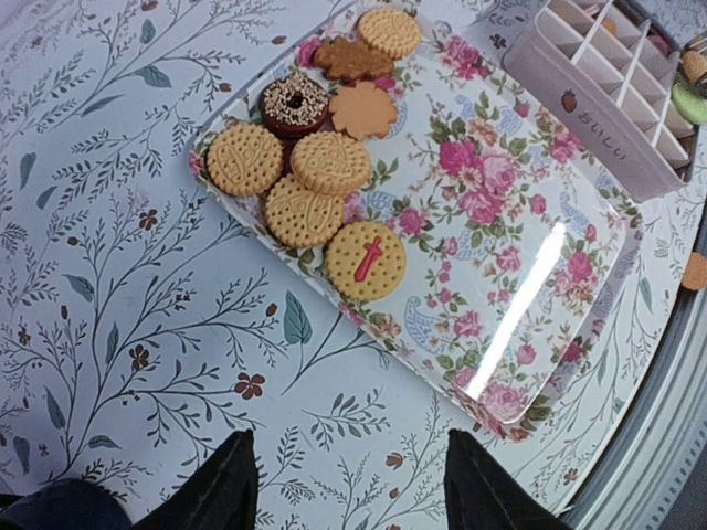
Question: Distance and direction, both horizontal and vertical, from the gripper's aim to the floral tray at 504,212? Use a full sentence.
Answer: Move 10.5 cm right and 1.2 cm up to align with the floral tray.

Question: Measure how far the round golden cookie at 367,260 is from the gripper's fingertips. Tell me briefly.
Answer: Distance is 14.1 cm.

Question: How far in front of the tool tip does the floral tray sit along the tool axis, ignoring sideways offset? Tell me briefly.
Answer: 17.3 cm ahead.

